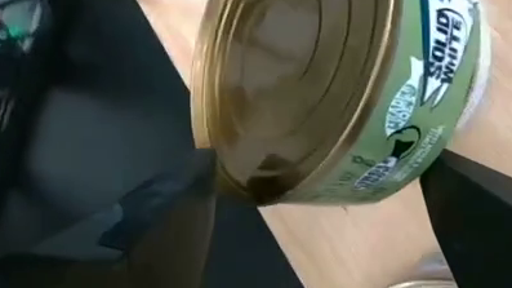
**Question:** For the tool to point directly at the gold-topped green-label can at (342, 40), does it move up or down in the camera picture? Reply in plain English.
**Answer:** Up from the camera's view.

